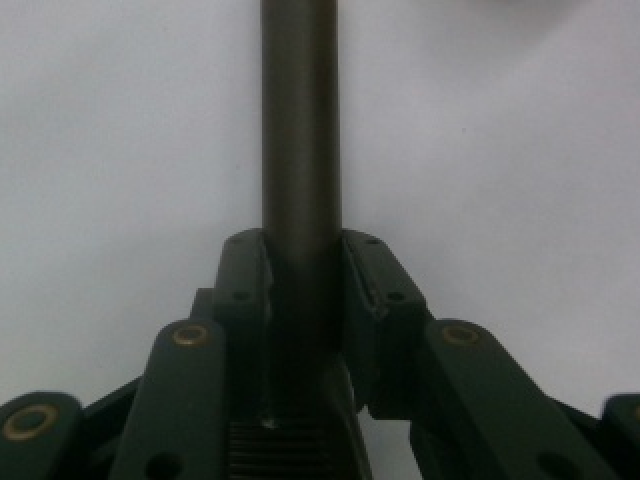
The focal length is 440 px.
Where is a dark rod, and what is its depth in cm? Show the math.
Location: (303, 225)
Edge pixels: (263, 176), (339, 176)
Span in the image = 339 - 263 = 76 px
Real span: about 1.5 cm
Depth = focal length * real span / span in the image = 440 * 1.5 / 76 = 8.7 cm
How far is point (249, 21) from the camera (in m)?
0.118
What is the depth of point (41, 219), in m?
0.109
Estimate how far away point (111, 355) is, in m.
0.107
